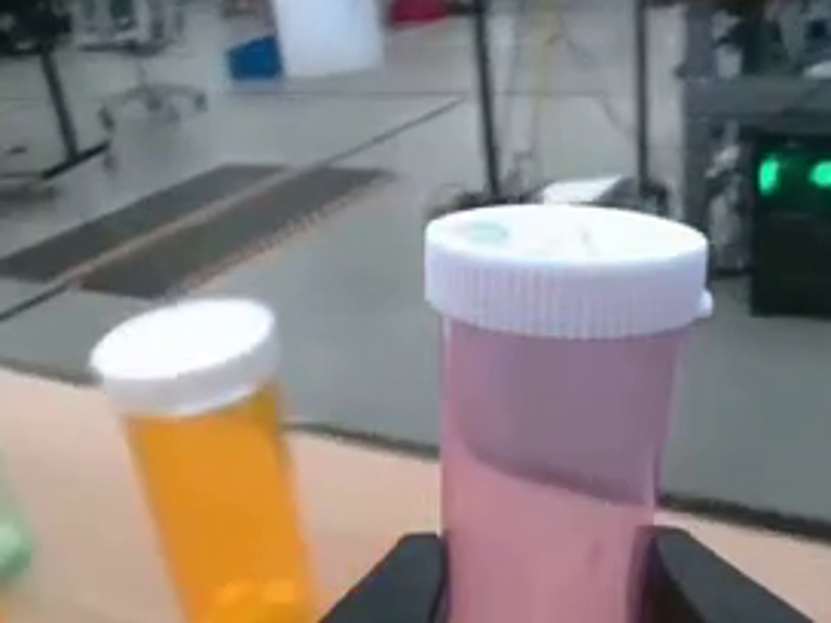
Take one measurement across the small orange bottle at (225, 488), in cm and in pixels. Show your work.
True span ≈ 2.4 cm
Endpoints: (149, 515), (291, 465)
Span in the image = √((291 − 149)² + (515 − 465)²) = 151 px
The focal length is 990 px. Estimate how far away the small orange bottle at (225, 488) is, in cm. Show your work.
Distance from the camera = focal length × true span / span in the image = 990 × 2.4 / 151 = 15.7 cm
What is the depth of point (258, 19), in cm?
591.8
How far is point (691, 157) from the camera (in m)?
2.804
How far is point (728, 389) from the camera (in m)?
2.294
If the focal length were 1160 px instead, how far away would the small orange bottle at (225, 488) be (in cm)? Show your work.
Distance from the camera = focal length × true span / span in the image = 1160 × 2.4 / 151 = 18.4 cm
